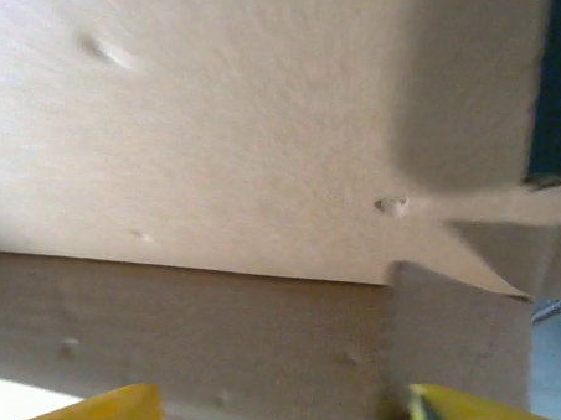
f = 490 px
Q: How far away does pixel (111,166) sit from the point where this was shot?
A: 0.123 meters
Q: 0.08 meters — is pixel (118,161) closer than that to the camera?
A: No
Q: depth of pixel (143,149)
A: 0.114 meters
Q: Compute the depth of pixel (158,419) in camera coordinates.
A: 0.091 meters
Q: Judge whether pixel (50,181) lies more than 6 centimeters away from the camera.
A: Yes
